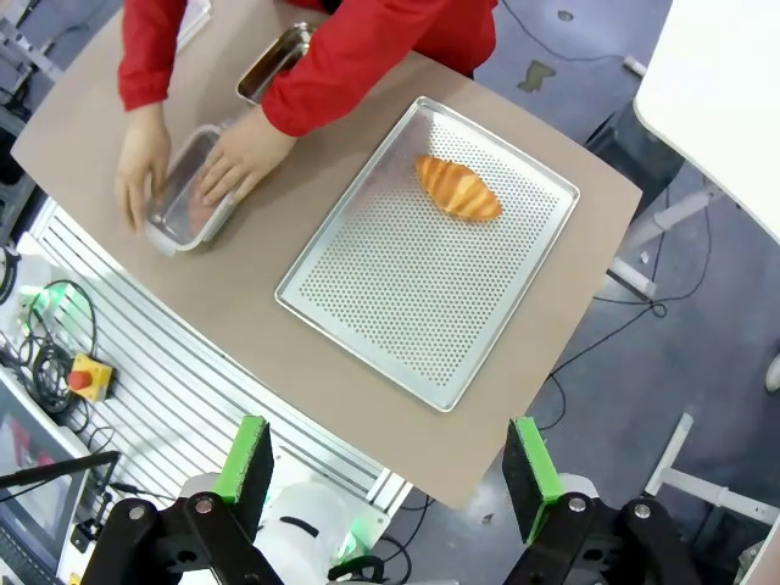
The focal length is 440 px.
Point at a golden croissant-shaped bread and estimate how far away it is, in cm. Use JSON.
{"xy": [457, 188], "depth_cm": 61.2}
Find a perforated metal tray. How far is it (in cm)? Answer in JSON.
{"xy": [401, 294], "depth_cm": 63.9}
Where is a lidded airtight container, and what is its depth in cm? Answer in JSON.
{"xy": [189, 201], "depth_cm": 64.5}
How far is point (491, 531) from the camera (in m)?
1.444
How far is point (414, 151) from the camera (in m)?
0.671
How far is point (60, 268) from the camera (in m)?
0.804
